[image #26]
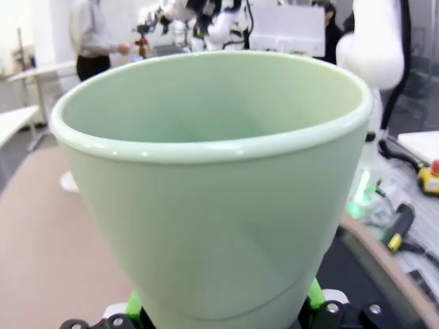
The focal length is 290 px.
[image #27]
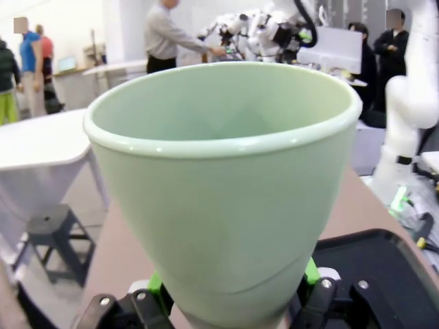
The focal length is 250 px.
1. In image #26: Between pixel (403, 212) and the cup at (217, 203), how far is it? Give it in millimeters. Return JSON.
{"estimate_mm": 660}
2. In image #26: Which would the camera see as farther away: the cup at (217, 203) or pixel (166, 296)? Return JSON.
{"estimate": "pixel (166, 296)"}
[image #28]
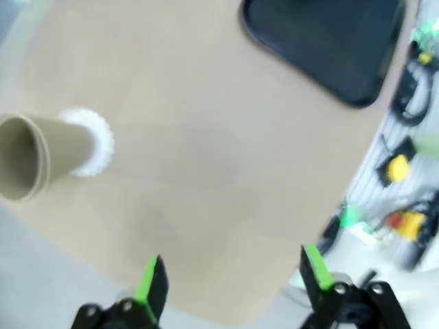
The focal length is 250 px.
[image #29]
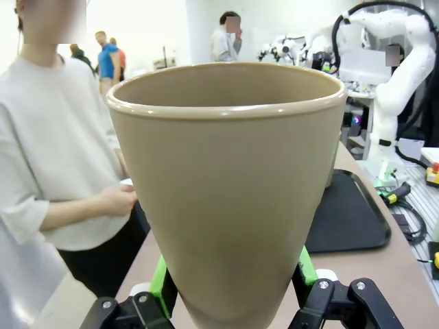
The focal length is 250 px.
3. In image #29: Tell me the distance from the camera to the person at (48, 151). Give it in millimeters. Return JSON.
{"estimate_mm": 471}
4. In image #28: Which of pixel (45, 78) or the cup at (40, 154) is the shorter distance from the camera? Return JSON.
{"estimate": "cup at (40, 154)"}
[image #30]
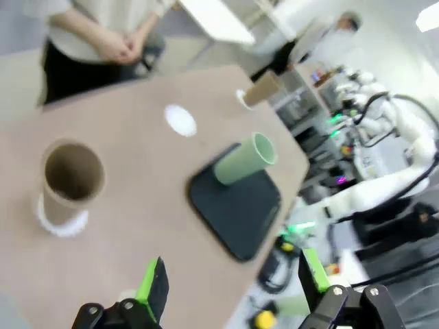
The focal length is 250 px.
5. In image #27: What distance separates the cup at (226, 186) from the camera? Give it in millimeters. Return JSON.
{"estimate_mm": 49}
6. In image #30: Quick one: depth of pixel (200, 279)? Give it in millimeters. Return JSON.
{"estimate_mm": 507}
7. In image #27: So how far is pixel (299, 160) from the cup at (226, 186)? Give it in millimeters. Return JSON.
{"estimate_mm": 16}
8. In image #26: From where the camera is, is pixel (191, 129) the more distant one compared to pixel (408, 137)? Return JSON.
{"estimate": false}
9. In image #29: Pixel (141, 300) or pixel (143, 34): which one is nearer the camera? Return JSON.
{"estimate": "pixel (141, 300)"}
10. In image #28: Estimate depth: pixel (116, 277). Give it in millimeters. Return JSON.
{"estimate_mm": 364}
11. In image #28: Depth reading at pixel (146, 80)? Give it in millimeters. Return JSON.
{"estimate_mm": 323}
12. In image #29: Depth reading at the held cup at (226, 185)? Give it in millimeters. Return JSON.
{"estimate_mm": 58}
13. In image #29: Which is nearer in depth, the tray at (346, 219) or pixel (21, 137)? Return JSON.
{"estimate": "pixel (21, 137)"}
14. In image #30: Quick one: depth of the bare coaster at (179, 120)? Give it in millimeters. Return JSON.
{"estimate_mm": 684}
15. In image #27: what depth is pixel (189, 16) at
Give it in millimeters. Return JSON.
{"estimate_mm": 3925}
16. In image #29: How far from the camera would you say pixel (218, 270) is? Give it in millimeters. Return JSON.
{"estimate_mm": 78}
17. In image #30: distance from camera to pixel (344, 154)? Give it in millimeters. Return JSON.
{"estimate_mm": 2301}
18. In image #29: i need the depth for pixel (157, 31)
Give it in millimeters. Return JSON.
{"estimate_mm": 3881}
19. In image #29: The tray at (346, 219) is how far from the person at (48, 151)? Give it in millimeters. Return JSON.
{"estimate_mm": 704}
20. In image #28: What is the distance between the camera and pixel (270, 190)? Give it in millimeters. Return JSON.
{"estimate_mm": 365}
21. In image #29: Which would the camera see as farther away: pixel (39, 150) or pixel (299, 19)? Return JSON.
{"estimate": "pixel (299, 19)"}
